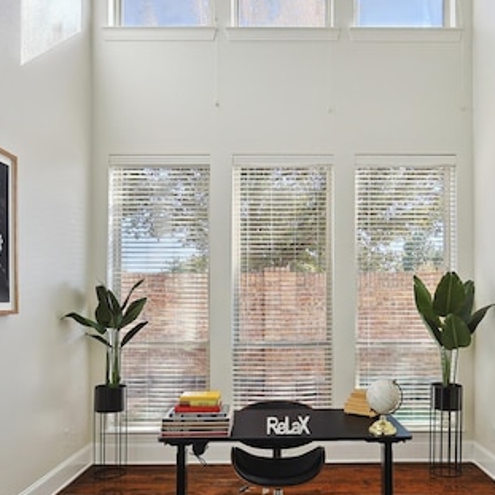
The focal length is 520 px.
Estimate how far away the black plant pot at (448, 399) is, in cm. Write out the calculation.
Endpoints: (431, 397), (462, 397)
True size ≈ 24.4 cm
Apparent size = 462 - 431 = 31 px
Depth = focal length · true size / apparent size = 520 · 24.4 / 31 = 409.3 cm
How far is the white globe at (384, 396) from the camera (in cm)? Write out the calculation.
Endpoints: (384, 378), (384, 415)
True size ≈ 18.5 cm
Apparent size = 415 - 378 = 37 px
Depth = focal length · true size / apparent size = 520 · 18.5 / 37 = 260.0 cm
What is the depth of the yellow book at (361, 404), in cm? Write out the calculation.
Endpoints: (344, 412), (374, 412)
True size ≈ 17.1 cm
Apparent size = 374 - 344 = 30 px
Depth = focal length · true size / apparent size = 520 · 17.1 / 30 = 296.4 cm
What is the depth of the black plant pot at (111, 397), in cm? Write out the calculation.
Endpoints: (93, 399), (125, 399)
True size ≈ 25.5 cm
Apparent size = 125 - 93 = 32 px
Depth = focal length · true size / apparent size = 520 · 25.5 / 32 = 414.4 cm
